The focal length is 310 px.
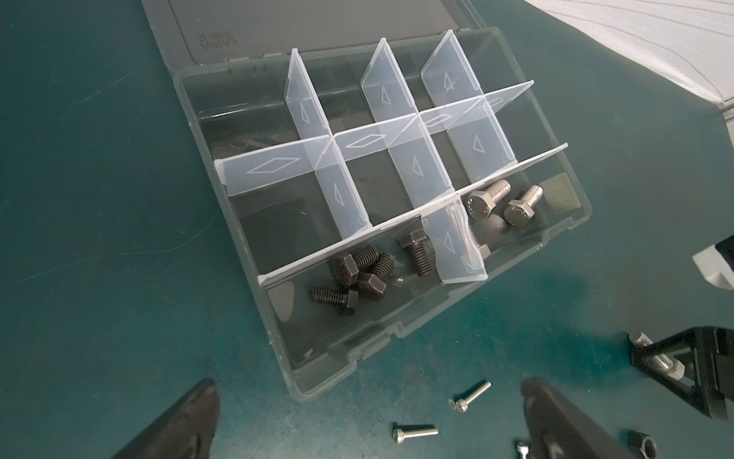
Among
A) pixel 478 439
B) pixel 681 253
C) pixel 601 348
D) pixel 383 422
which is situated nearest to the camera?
pixel 383 422

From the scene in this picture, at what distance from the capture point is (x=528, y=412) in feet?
0.309

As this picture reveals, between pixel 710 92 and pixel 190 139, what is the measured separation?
0.818 meters

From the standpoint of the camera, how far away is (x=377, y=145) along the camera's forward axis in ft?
0.847

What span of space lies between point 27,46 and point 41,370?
0.190m

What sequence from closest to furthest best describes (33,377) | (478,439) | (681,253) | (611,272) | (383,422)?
(33,377) < (383,422) < (478,439) < (611,272) < (681,253)

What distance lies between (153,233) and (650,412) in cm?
46.5

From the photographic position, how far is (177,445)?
77 mm

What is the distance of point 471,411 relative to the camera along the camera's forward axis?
245 millimetres

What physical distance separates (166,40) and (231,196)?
125 mm

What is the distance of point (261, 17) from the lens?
0.265 meters

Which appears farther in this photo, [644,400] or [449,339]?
[644,400]

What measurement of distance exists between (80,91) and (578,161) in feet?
1.543

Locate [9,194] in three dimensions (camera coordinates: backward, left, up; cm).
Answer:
(-18.1, 20.6, 1.9)

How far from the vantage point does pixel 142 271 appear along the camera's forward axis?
19.4 centimetres

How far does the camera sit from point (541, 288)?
29.9 centimetres

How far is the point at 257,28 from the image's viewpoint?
0.261 meters

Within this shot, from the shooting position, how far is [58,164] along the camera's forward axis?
0.193 meters

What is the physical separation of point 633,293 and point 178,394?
0.437 metres

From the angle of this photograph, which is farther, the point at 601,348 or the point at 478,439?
the point at 601,348

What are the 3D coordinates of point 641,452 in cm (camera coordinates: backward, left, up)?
(-28.5, -25.3, -19.2)

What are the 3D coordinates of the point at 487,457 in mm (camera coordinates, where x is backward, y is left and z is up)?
(-240, -93, -164)
